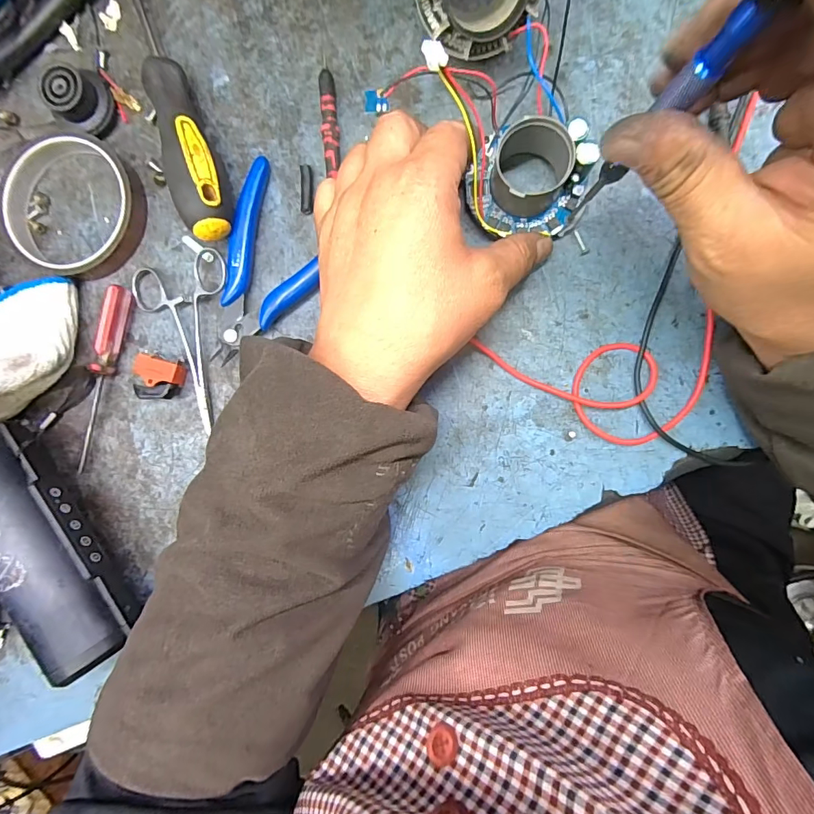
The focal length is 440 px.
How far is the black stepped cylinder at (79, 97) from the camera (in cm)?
27.2
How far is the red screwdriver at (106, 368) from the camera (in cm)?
28.2
